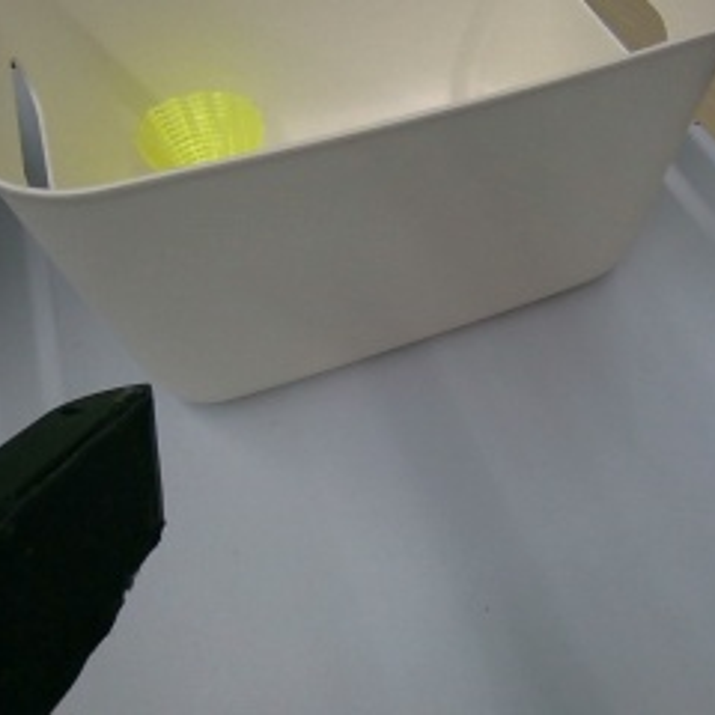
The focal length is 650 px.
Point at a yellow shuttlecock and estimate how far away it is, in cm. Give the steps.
Pixel: (204, 126)
Endpoints: (137, 140), (259, 115)
Size in pixels = √((259 − 137)² + (140 − 115)²) = 125 px
Real size ≈ 6.2 cm
Depth = focal length × real size / size in pixels = 650 × 6.2 / 125 = 32.2 cm
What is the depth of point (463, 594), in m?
0.259
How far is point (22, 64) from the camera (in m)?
0.256
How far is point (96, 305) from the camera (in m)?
0.220
